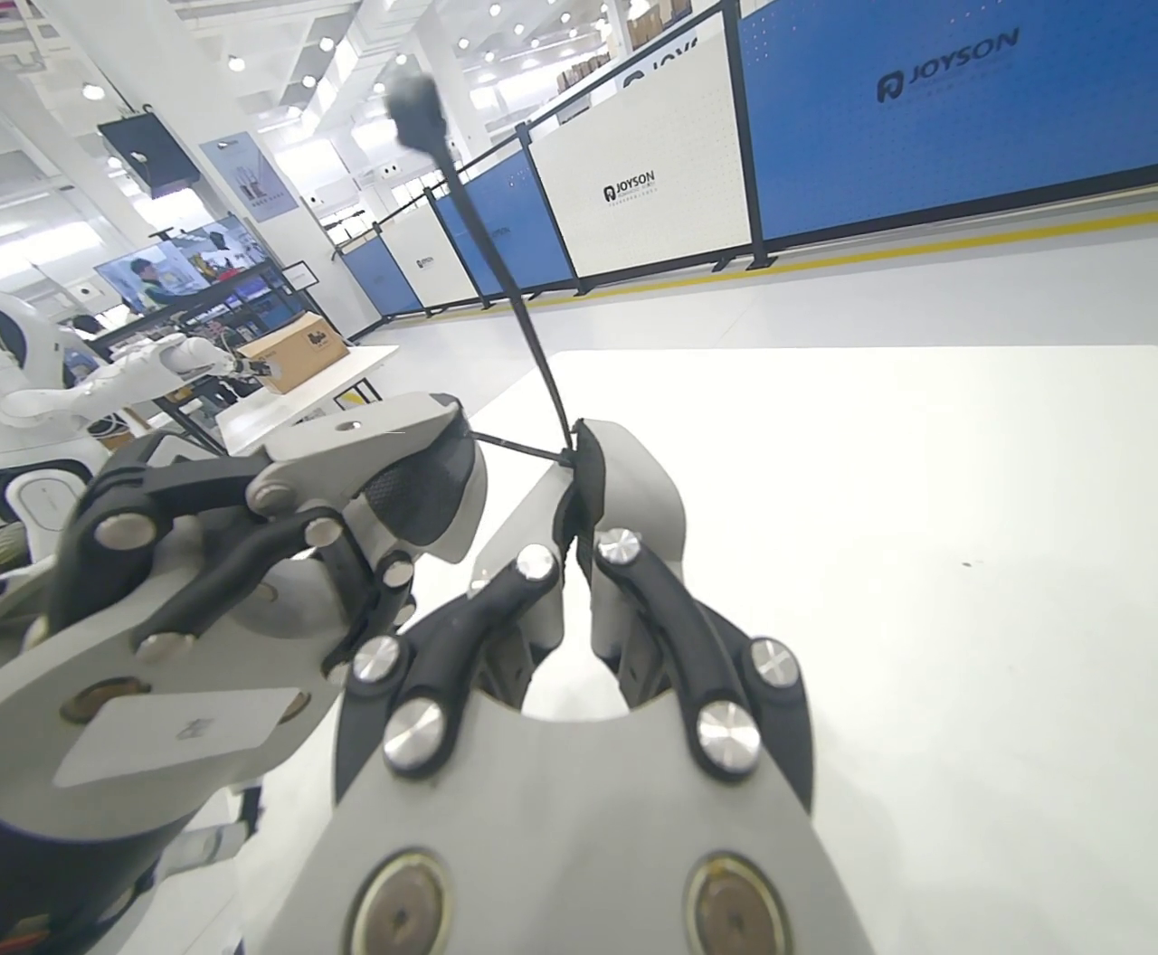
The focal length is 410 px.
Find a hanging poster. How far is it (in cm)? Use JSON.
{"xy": [250, 177], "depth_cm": 414.0}
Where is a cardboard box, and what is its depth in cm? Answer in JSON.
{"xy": [295, 352], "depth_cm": 144.5}
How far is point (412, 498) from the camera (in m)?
0.14
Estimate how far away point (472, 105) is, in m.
4.78
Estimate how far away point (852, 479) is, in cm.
28.2
